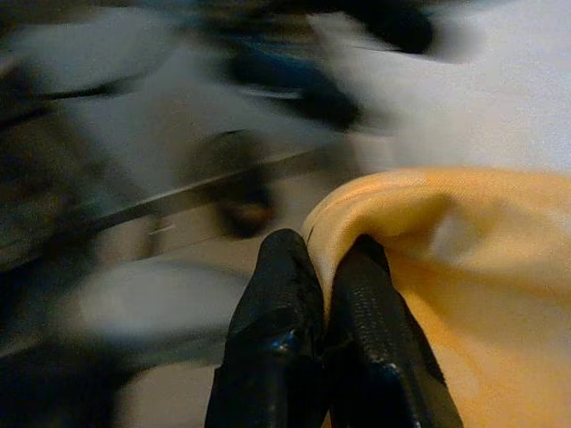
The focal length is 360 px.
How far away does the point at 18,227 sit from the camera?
0.909 metres

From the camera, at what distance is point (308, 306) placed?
6.4cm

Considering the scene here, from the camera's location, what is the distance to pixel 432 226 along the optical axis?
0.080 m

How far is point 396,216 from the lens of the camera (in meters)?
0.077

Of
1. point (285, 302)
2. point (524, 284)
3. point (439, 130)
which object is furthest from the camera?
point (439, 130)

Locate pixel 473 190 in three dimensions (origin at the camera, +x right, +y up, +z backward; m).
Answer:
(0.041, 0.004, -0.076)

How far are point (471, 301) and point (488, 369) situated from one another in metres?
0.017

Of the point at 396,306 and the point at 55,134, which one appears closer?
the point at 396,306

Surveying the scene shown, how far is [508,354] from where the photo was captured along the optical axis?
0.086 m

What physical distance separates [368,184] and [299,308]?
3.4 cm

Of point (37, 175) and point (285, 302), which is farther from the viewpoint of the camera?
point (37, 175)

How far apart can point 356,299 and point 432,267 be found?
3.3 centimetres

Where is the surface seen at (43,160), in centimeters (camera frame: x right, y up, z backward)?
(-60.3, 11.7, -90.7)

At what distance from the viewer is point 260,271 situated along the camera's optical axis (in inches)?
2.77

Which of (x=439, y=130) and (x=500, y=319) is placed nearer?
(x=500, y=319)

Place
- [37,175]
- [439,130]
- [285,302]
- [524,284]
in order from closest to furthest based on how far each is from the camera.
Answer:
[285,302] < [524,284] < [439,130] < [37,175]

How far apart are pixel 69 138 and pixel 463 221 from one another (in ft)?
3.481

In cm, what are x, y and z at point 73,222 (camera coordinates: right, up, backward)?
(-56.0, -4.1, -96.5)

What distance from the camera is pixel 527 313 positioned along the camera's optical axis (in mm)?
85

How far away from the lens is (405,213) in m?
0.077

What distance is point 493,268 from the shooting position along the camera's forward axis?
0.082m

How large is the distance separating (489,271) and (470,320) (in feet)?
0.048

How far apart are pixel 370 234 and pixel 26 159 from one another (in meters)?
1.044
